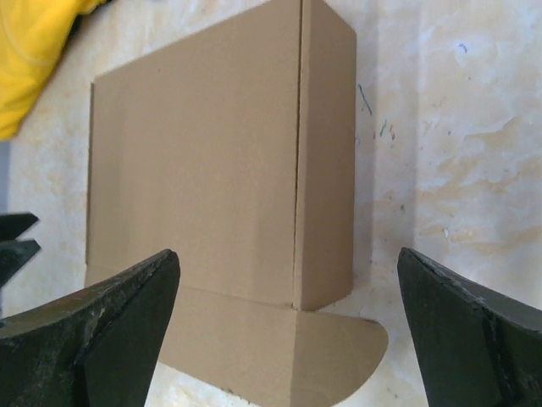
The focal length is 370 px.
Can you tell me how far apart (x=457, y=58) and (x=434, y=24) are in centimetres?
2.8

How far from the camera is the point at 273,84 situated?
0.217 m

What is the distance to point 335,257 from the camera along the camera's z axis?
228 mm

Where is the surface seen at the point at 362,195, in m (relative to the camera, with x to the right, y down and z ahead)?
(0.062, -0.005, 0.245)

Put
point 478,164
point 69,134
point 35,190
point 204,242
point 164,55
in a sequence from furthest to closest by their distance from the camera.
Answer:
1. point 35,190
2. point 69,134
3. point 164,55
4. point 204,242
5. point 478,164

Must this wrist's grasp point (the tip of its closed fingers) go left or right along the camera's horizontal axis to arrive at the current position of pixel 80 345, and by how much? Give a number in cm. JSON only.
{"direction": "left", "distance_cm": 4.9}

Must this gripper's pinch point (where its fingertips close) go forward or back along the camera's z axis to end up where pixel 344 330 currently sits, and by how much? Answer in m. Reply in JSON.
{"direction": "forward", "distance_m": 0.048}

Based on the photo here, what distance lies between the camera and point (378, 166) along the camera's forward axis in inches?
9.37

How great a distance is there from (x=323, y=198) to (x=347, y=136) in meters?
0.051

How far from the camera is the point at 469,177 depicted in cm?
20.1

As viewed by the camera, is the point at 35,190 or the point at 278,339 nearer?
the point at 278,339

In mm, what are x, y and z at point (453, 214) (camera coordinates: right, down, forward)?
(107, 6, 206)

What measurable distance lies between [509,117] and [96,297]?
0.687 feet

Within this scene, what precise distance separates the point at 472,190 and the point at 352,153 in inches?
3.11

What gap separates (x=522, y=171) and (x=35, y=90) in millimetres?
683

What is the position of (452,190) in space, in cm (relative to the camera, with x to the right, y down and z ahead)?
(10.6, -0.8, 20.7)

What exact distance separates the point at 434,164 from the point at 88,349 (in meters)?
0.198

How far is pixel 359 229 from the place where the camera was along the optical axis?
9.66 inches

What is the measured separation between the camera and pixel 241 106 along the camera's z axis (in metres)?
0.233

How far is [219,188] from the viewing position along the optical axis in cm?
24.4

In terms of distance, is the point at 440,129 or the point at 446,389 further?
the point at 440,129

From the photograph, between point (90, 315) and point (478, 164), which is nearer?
point (90, 315)

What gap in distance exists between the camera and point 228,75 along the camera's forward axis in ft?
0.795

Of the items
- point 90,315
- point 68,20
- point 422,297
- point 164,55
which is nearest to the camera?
point 90,315

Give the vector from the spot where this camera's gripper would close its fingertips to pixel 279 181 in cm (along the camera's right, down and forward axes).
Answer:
(-0.2, -3.4, 6.2)

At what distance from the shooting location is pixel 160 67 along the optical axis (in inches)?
11.52

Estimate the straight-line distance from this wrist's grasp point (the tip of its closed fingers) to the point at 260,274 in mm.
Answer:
73
